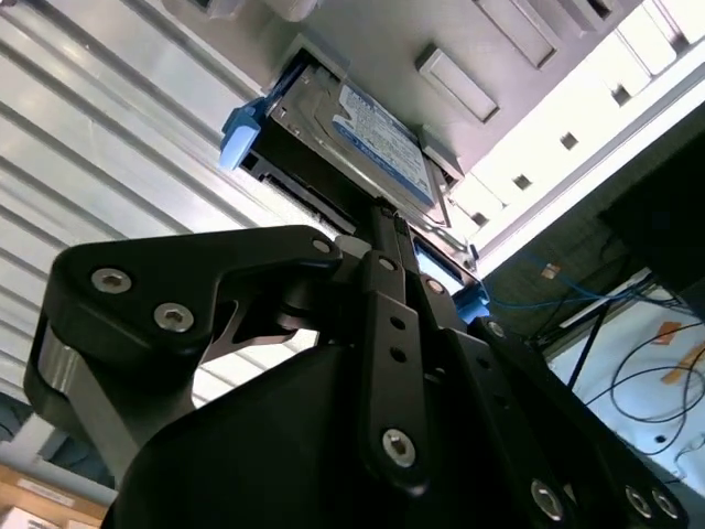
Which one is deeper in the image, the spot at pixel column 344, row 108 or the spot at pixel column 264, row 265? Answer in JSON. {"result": "spot at pixel column 344, row 108"}
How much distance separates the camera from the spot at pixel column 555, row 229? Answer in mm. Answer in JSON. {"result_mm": 1247}
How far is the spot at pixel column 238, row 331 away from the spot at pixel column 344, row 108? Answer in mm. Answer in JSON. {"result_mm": 134}
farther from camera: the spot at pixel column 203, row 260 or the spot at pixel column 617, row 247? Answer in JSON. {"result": "spot at pixel column 617, row 247"}
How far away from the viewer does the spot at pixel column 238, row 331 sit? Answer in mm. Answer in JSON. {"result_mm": 109}
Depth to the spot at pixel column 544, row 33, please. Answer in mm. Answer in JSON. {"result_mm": 247}
